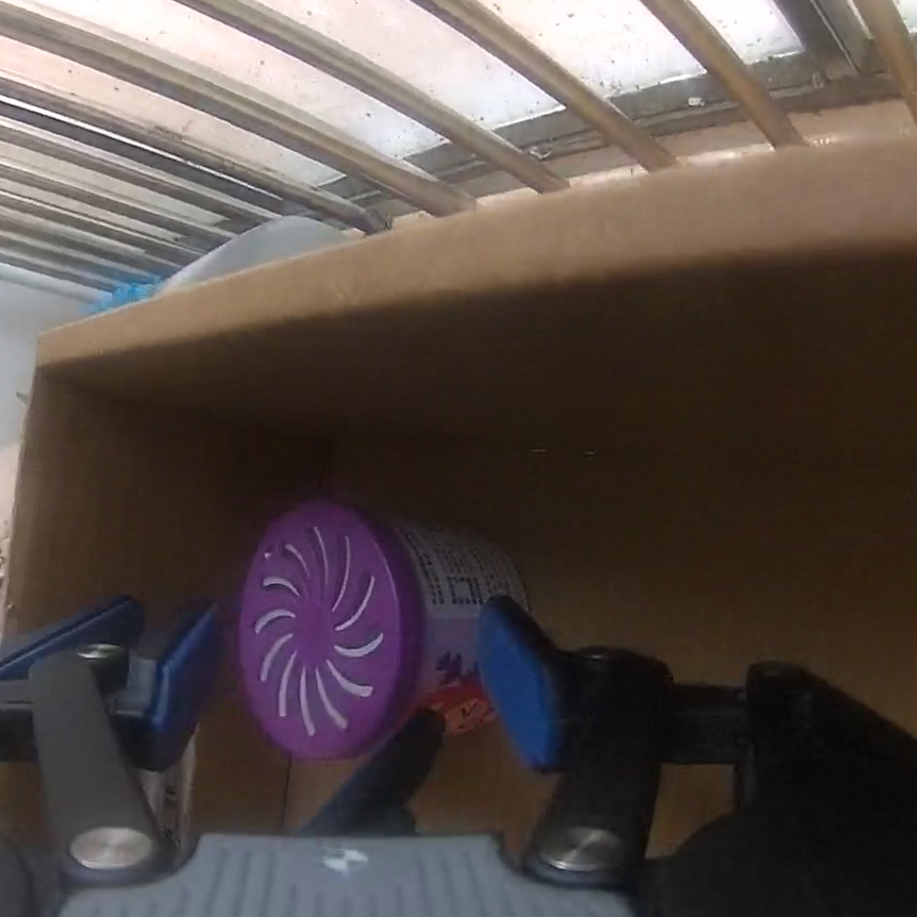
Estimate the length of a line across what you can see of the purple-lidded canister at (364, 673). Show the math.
True span: about 6.0 cm
Edges: (344, 757), (402, 524)
Apparent span = sqrt((402 - 344)^2 + (757 - 524)^2) = 240 px
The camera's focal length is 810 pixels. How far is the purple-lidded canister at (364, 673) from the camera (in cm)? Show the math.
Depth = focal length * true span / apparent span = 810 * 6.0 / 240 = 20.2 cm
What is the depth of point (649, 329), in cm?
10.3
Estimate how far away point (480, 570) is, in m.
0.21
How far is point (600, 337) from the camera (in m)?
0.11
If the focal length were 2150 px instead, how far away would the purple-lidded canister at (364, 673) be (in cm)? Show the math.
Depth = focal length * true span / apparent span = 2150 * 6.0 / 240 = 53.8 cm
